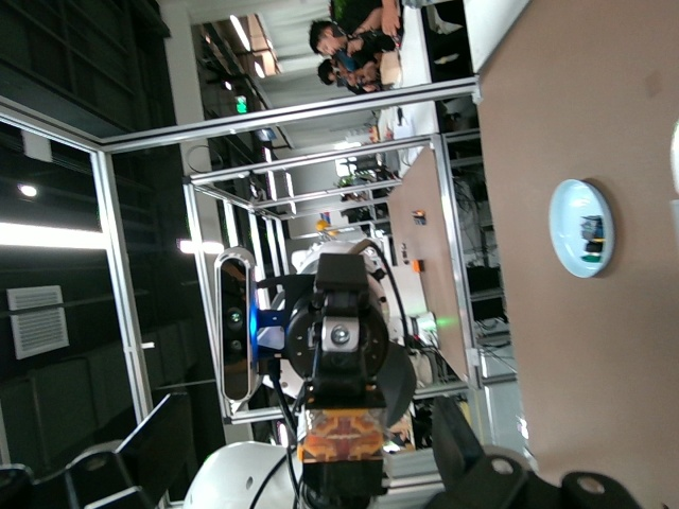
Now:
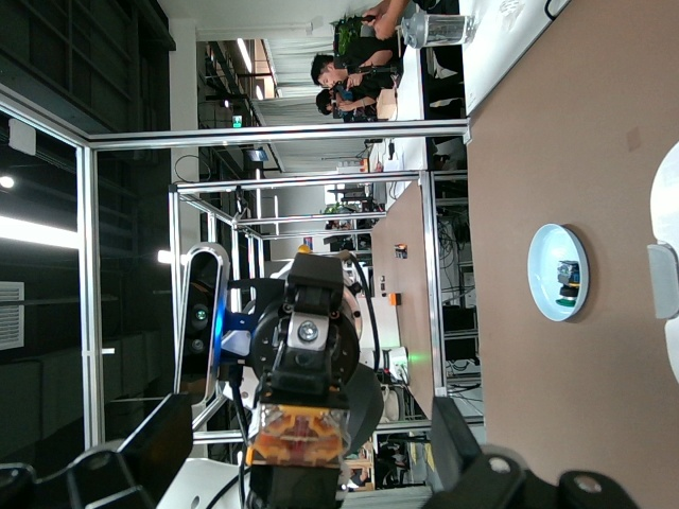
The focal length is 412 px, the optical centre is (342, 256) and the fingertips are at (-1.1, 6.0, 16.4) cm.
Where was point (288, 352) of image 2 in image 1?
[323, 356]
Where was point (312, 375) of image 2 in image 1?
[349, 379]
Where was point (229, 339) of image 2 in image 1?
[264, 335]
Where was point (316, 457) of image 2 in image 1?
[361, 452]
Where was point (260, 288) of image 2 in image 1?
[287, 285]
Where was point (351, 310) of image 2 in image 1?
[377, 296]
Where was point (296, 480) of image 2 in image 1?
[345, 474]
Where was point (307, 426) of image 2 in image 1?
[350, 425]
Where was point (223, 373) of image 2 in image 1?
[262, 368]
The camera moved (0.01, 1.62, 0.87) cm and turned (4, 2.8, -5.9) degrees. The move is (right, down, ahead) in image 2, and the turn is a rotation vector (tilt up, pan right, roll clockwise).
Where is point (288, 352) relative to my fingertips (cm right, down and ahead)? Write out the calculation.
Match in image 1: (323, 356)
Lens distortion: small
Without the rotation = (323, 356) rotated by (-4, -2.8, 5.9) degrees = (290, 384)
Shift in y = 384 - 352 = 32 px
Pixels from centre = 384 - 256 = 128 px
Depth = (focal length × move down - pixels from centre × move ahead) / shift = (412 × 1.62 - 128 × 0.87) / 32 = (667.44 - 111.36) / 32 = 556.08 / 32 = 17.4 cm
Right of the camera = (x - centre x) × depth / focal length = (288 - 342) × 17.4 / 412 = -2.3 cm
Down from the camera = (y - centre y) × depth / focal length = (352 - 256) × 17.4 / 412 = 4.1 cm
Offset = (right, down, depth) - fingertips = (-2.3, 4.1, 17.4) - (-1.1, 6.0, 16.4) = (-1.2, -1.9, 1.0) cm
Would closing now pinch that exact spot? maybe
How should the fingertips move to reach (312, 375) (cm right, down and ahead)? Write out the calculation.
Match in image 1: (349, 379)
Lens distortion: small
Without the rotation = (349, 379) rotated by (-4, -2.8, 5.9) degrees = (314, 410)
Shift in y = 410 - 375 = 35 px
Pixels from centre = 410 - 256 = 154 px
Depth = (focal length × move down - pixels from centre × move ahead) / shift = (412 × 1.62 - 154 × 0.87) / 35 = (667.44 - 133.98) / 35 = 533.46 / 35 = 15.2 cm
Right of the camera = (x - centre x) × depth / focal length = (312 - 342) × 15.2 / 412 = -1.1 cm
Down from the camera = (y - centre y) × depth / focal length = (375 - 256) × 15.2 / 412 = 4.4 cm
Offset = (right, down, depth) - fingertips = (-1.1, 4.4, 15.2) - (-1.1, 6.0, 16.4) = (0.0, -1.6, -1.2) cm
Would closing now pinch that exact spot? maybe
